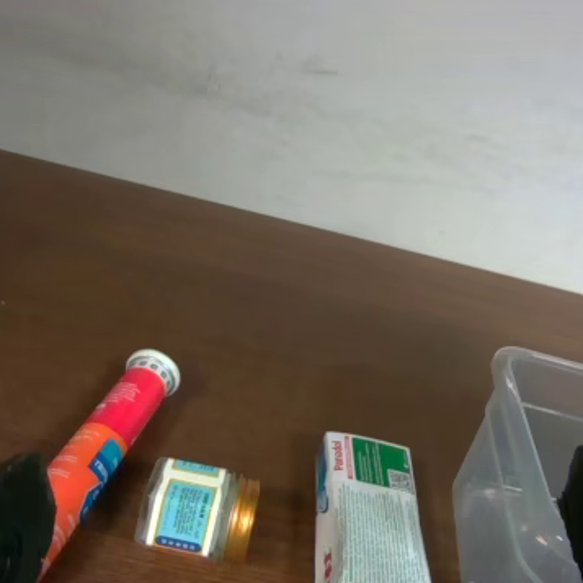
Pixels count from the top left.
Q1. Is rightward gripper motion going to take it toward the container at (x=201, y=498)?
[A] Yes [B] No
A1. [B] No

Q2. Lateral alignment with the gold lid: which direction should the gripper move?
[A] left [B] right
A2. [A] left

